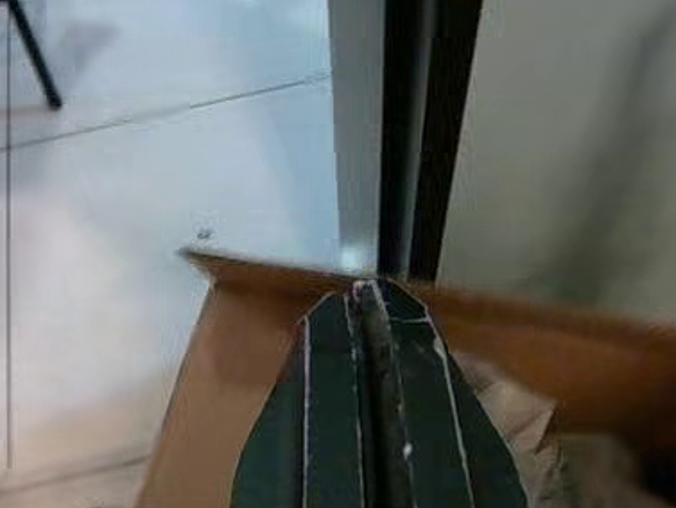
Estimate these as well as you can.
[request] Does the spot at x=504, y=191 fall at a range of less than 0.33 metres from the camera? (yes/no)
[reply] No
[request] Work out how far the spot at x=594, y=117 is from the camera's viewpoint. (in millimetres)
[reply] 466 millimetres
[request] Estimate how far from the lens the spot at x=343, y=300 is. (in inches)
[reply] 3.7 inches
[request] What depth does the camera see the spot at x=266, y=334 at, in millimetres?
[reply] 517 millimetres
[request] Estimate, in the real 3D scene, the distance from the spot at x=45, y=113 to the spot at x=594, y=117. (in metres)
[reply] 0.891 metres
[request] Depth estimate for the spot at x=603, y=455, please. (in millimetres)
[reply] 623 millimetres
